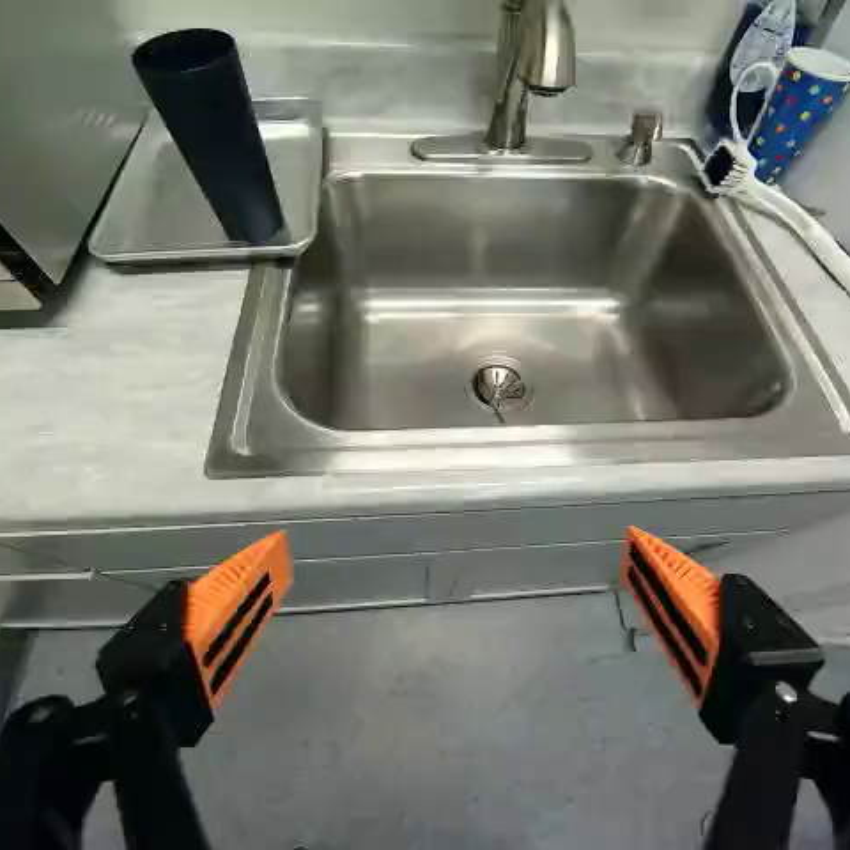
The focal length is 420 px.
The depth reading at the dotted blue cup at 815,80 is 48 centimetres.
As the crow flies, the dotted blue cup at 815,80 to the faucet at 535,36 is 39 centimetres.
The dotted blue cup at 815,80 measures 7 centimetres across.
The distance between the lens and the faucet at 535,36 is 35 centimetres.
